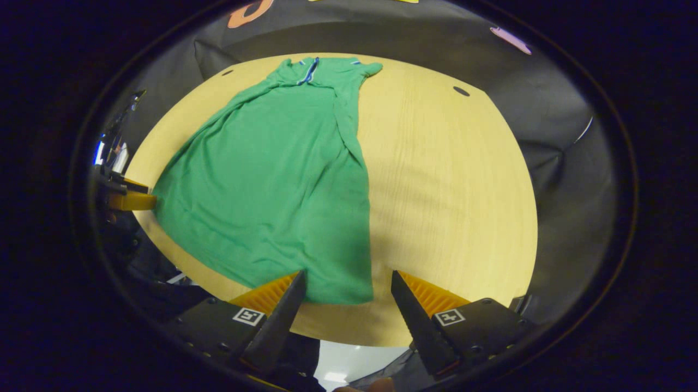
**The spot at 392,256 or the spot at 311,129, which one's closer? Tell me briefly.**
The spot at 392,256, by the look of it.

**Which is farther out, the spot at 456,216 or the spot at 223,237? Answer in a sentence.**
My answer is the spot at 456,216.

**Work out how far the spot at 294,205 is from the camera's viewpoint. Tell me briefly.**
Depth: 0.172 m.

**I want to know how far the spot at 233,283 is from the camera. Tell me briefly.**
Roughly 0.136 m from the viewpoint.

